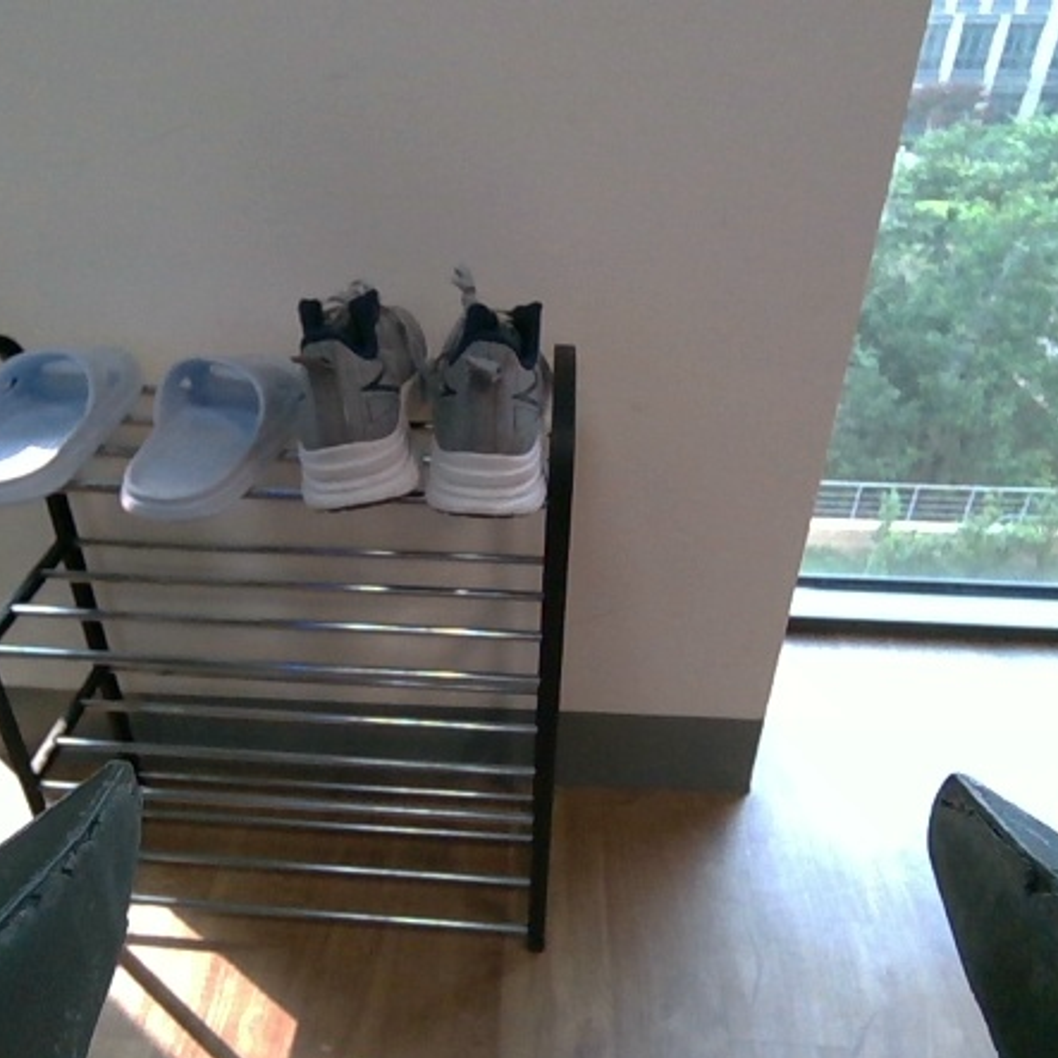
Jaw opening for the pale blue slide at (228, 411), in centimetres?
It's about 9.4 cm across.
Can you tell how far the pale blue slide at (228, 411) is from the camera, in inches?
I'd estimate 27.3 in.
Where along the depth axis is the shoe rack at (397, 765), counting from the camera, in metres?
The depth is 1.063 m.
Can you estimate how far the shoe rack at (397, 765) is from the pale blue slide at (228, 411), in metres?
Somewhere around 0.503 m.
